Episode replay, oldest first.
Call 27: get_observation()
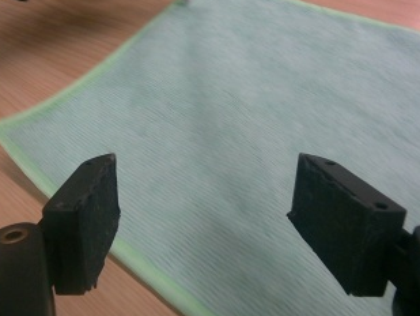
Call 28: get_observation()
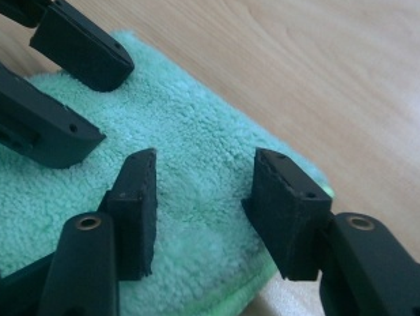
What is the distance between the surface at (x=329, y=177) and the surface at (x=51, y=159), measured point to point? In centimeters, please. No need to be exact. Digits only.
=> 11
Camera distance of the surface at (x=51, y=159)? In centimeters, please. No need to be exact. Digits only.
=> 9
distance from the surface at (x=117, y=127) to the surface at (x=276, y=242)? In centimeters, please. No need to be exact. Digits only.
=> 7
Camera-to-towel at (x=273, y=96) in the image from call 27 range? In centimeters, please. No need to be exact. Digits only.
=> 20
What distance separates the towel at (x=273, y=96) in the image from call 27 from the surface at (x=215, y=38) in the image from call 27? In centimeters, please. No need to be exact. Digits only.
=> 8
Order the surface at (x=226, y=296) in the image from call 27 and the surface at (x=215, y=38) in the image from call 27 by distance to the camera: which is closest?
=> surface at (x=226, y=296) in the image from call 27
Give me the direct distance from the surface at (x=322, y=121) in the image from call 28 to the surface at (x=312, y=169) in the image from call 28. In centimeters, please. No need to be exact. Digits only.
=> 5
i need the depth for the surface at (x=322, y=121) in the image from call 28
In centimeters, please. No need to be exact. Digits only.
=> 15
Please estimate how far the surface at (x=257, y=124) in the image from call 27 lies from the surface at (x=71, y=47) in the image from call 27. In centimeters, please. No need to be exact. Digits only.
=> 17
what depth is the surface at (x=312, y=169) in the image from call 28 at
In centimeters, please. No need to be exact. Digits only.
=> 10
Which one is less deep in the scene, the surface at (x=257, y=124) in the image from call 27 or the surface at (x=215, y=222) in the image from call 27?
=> surface at (x=215, y=222) in the image from call 27
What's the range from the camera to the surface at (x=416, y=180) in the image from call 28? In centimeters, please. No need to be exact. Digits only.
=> 13
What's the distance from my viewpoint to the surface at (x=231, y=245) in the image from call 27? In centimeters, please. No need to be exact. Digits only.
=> 14
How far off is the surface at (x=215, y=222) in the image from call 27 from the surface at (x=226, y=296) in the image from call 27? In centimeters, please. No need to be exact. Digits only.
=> 3
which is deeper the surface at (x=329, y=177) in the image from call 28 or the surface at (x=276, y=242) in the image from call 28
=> surface at (x=329, y=177) in the image from call 28
